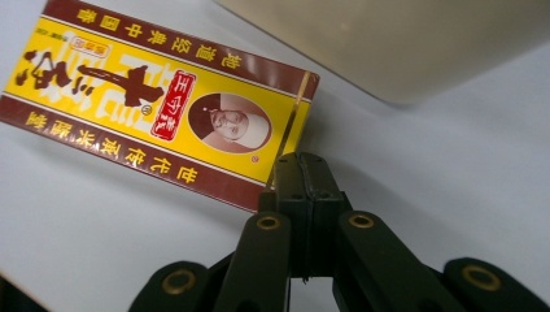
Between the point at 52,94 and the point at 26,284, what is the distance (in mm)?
85

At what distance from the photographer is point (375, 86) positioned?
0.120 metres

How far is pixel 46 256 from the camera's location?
12.6 cm

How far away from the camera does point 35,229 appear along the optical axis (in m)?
0.128

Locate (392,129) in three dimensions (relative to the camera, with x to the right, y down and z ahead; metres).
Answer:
(0.055, -0.012, 0.132)

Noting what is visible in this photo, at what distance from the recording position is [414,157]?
13.0 cm

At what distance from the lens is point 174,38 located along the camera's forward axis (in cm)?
11.4

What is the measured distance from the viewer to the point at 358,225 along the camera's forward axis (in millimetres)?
68

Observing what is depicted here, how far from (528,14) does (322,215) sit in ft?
0.190

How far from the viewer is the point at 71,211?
5.08 inches

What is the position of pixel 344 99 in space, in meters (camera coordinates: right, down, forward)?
(0.033, -0.027, 0.134)

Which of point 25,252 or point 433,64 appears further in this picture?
point 25,252

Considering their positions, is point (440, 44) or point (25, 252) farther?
point (25, 252)

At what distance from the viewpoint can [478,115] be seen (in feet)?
0.442

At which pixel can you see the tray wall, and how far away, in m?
[401, 44], 0.082 m

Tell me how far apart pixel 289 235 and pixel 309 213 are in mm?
11

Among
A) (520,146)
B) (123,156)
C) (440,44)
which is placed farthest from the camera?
(520,146)

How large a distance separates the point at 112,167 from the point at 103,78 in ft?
0.137
